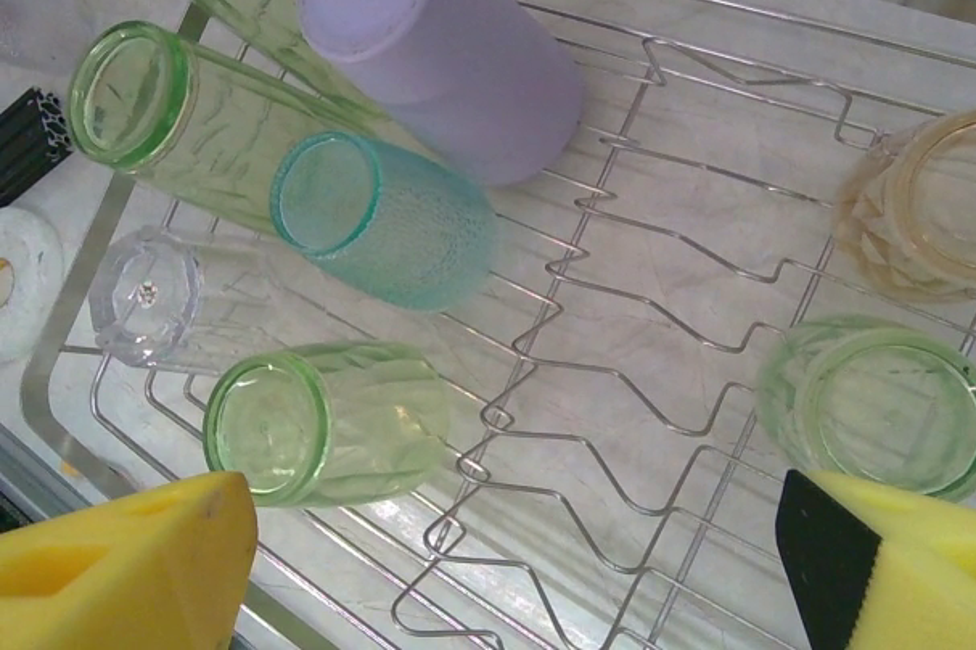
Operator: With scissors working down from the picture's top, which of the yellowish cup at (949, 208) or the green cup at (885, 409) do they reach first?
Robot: the yellowish cup
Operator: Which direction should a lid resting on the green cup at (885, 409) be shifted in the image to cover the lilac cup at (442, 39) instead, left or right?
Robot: left
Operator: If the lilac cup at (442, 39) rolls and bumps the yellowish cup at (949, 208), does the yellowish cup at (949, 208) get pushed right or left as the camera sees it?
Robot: right
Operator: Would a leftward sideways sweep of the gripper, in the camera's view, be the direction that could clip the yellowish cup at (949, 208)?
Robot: no
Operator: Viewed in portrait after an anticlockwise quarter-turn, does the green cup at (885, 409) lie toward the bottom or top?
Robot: top
